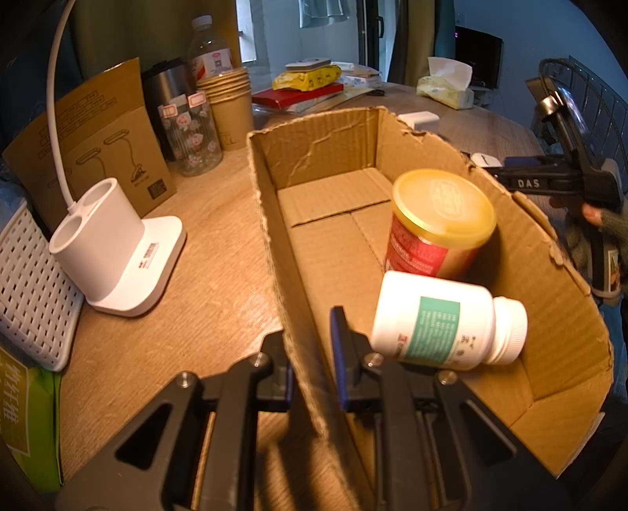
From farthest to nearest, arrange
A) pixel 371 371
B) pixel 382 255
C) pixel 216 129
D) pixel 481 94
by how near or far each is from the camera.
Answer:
1. pixel 481 94
2. pixel 216 129
3. pixel 382 255
4. pixel 371 371

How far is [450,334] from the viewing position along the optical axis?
0.08m

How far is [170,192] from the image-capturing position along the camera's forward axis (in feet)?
0.80

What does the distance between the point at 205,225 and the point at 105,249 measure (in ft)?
0.31

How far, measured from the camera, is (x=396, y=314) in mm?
87

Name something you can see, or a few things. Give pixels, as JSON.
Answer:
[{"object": "cardboard box", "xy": [550, 283]}]

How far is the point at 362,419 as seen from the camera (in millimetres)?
98

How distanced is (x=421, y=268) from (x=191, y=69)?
0.39 meters

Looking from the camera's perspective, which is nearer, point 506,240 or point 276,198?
point 506,240

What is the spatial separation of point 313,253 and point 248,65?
230.8cm

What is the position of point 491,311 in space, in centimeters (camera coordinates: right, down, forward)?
(7.7, 2.5, 8.0)

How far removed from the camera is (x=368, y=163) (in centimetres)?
22.4

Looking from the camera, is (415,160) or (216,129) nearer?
(415,160)

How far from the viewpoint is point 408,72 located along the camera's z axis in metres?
0.85

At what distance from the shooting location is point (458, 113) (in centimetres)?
38.5

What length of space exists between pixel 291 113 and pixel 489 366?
44.3 centimetres

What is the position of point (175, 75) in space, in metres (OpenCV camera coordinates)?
(-0.193, -0.250, 0.227)

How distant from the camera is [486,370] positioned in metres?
0.10
